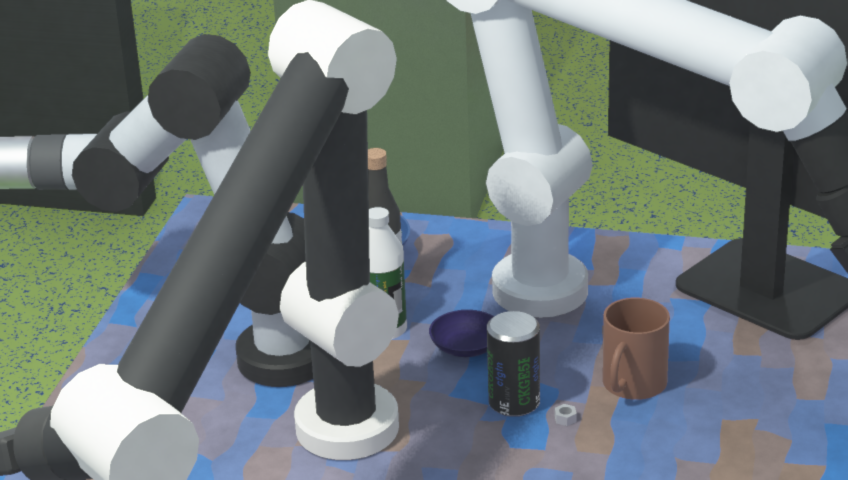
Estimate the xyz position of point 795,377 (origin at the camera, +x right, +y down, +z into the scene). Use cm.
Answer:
(48.2, 17.8, 237.8)

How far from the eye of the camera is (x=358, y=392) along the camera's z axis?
2245mm

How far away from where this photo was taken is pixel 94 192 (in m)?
2.394

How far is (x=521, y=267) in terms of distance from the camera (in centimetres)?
251.6

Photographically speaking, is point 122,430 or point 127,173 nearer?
point 122,430

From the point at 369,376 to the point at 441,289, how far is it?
36.4 centimetres

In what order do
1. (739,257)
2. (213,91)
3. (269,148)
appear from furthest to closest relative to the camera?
(739,257) → (213,91) → (269,148)

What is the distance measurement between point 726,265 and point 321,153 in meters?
0.764

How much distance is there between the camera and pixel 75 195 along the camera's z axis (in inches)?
165.12

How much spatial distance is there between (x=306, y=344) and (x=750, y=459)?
0.597m

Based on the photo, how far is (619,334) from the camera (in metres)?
2.307

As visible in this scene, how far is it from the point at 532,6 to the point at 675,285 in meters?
0.497

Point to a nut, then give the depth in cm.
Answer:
(565, 415), 230.3 cm

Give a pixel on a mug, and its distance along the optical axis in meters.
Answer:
(635, 348), 2.308 meters

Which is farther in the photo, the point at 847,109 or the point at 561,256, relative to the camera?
the point at 561,256

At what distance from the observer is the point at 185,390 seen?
5.793 ft

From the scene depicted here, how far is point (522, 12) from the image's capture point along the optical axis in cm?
235.5

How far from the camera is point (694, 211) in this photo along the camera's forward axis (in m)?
4.115

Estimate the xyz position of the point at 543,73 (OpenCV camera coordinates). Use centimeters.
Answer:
(15.6, -21.8, 240.1)
